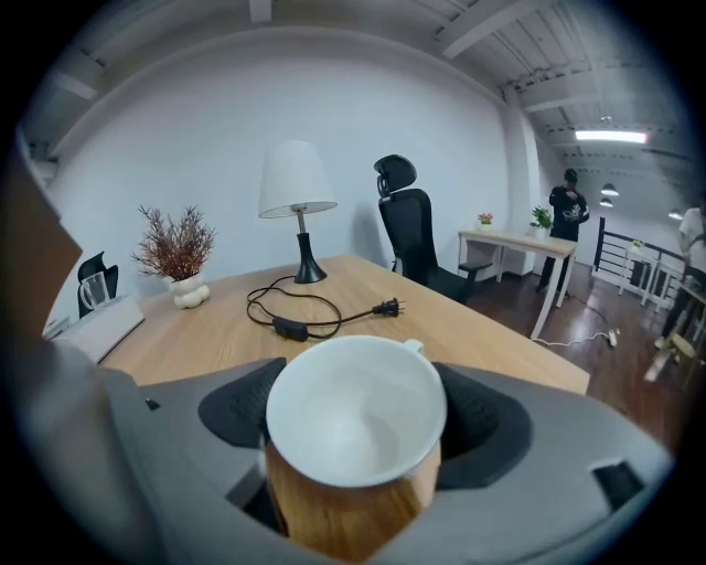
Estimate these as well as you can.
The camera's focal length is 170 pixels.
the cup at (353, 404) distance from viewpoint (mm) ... 78
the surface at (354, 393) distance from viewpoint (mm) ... 80
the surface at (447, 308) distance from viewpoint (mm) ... 250
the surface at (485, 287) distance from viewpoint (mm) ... 1722
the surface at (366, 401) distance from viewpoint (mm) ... 78
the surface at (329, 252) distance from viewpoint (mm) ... 1165
